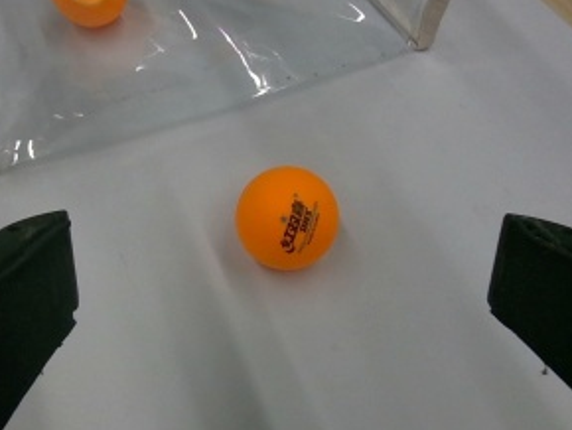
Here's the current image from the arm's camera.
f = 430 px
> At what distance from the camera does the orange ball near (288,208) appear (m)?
About 0.149 metres.
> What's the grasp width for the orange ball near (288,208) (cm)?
About 3.7 centimetres.
